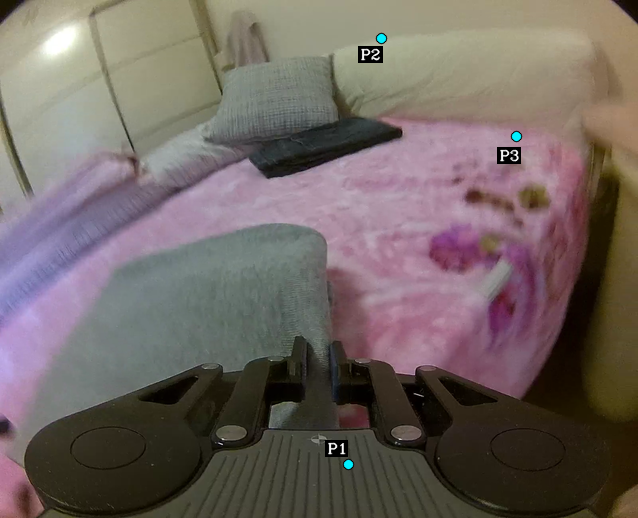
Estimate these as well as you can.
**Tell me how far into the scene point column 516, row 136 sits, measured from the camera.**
442 millimetres

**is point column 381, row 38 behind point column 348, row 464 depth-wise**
Yes

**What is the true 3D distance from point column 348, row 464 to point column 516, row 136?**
641 millimetres

